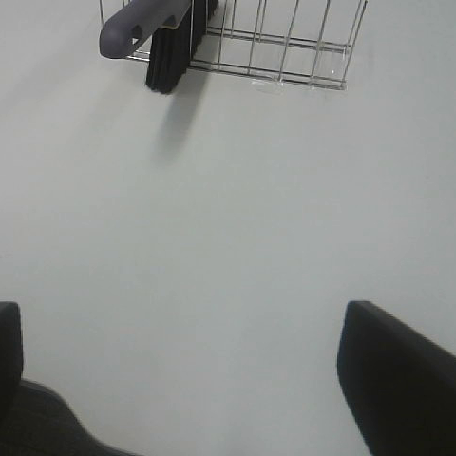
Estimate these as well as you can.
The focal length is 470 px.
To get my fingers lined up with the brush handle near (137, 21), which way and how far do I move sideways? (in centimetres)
left 2.9 centimetres
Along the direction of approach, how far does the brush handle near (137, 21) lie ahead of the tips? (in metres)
0.322 metres
